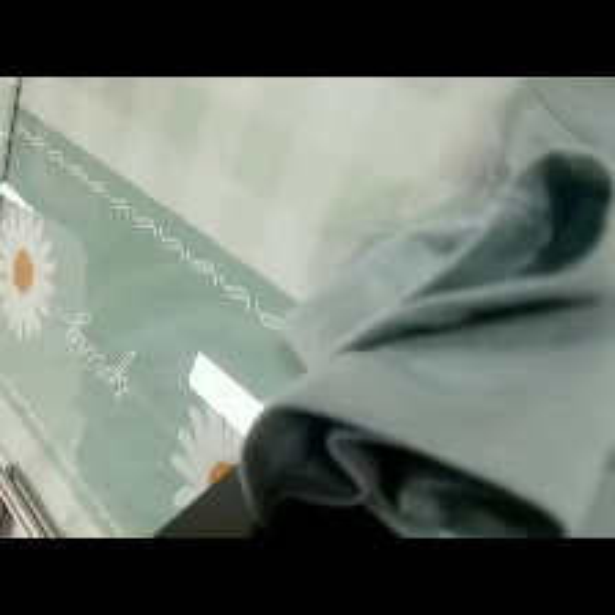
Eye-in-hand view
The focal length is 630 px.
is the spot at pixel <168, 490> behind the spot at pixel <289, 166> depth-wise Answer: Yes
Say which is nearer to the lens: the spot at pixel <259, 199> or the spot at pixel <374, 182>. Answer: The spot at pixel <374, 182>
Give me the range from the camera to the spot at pixel <26, 113>. Report lengths in m. No need to be exact. Answer: 0.58 m
Looking at this photo, is the spot at pixel <207, 517> or the spot at pixel <179, 391> farther from where the picture was taken? Answer: The spot at pixel <179, 391>
What is the distance between the spot at pixel <26, 113> and the spot at pixel <259, 199>, measured point to point? Report lengths in m. No need to be exact. Answer: 0.33 m
Give me the direct distance from the spot at pixel <289, 166> to the spot at pixel <374, 182>. Report lengths in m. No need to be exact. Answer: 0.06 m
